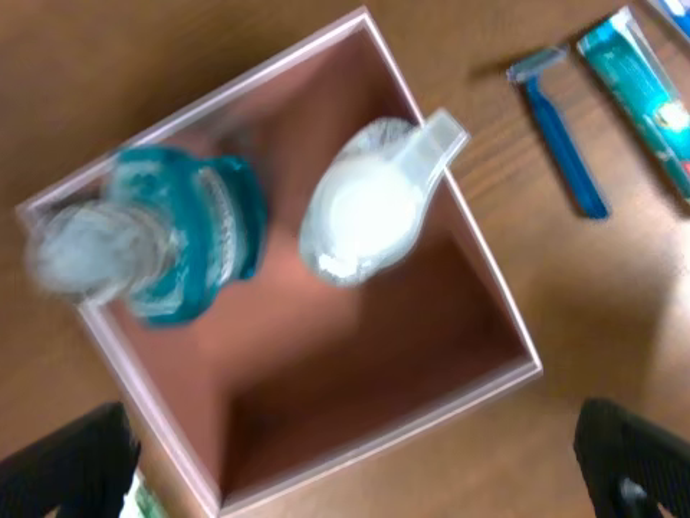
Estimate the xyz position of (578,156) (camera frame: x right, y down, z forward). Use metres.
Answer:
(0.152, -0.067, 0.297)

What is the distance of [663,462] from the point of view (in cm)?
6.8

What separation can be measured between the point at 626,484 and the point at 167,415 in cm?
24.1

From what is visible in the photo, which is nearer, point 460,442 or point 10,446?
point 460,442

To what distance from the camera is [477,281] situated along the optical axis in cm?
31.7

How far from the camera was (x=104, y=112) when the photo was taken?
320mm

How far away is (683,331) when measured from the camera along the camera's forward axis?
31.6cm

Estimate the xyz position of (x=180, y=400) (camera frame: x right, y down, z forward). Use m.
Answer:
(-0.099, 0.085, 0.283)

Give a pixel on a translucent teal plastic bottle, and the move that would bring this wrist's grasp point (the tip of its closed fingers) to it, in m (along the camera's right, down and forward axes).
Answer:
(174, 238), offset (-0.068, -0.042, 0.086)

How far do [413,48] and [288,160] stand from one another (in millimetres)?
109

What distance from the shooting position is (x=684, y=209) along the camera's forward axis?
30.3cm

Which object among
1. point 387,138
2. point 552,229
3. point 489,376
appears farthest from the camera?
point 552,229

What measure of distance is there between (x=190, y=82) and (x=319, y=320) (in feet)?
0.598

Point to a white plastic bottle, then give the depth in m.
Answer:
(360, 216), 0.151 m

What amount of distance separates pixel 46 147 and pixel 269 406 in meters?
0.238

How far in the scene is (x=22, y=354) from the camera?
35.0 centimetres

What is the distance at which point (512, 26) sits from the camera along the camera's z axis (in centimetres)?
29.4

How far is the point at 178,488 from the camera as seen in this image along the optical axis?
359 millimetres

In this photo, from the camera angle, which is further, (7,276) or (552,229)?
(7,276)
